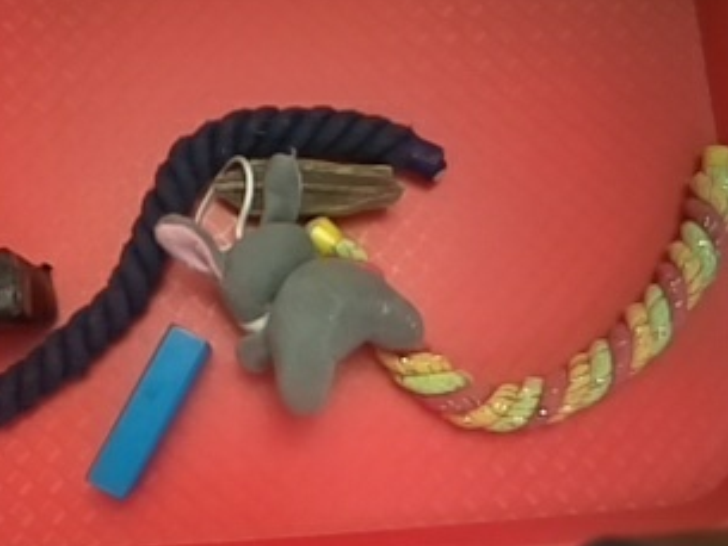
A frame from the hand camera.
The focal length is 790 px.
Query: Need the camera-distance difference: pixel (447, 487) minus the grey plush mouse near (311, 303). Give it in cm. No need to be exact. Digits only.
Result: 4
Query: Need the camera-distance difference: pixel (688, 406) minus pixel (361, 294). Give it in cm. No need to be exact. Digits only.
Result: 5
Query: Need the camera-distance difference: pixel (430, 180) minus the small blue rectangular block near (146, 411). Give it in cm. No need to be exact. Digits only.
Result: 5
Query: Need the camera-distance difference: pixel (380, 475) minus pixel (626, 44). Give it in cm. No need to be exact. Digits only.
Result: -5
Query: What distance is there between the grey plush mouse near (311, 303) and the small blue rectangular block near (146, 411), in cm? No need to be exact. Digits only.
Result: 7
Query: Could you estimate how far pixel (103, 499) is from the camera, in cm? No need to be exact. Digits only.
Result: 27
